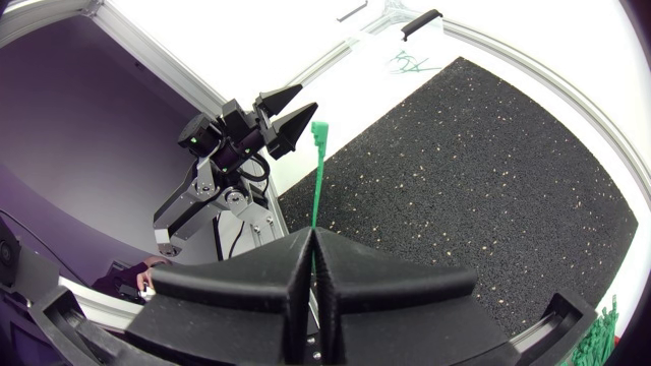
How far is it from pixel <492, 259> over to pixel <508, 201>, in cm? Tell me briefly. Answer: ~9.6 cm
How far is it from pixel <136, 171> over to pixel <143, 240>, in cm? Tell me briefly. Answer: approx 53.2 cm
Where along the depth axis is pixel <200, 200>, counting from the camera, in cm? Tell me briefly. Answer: Around 41.9 cm.
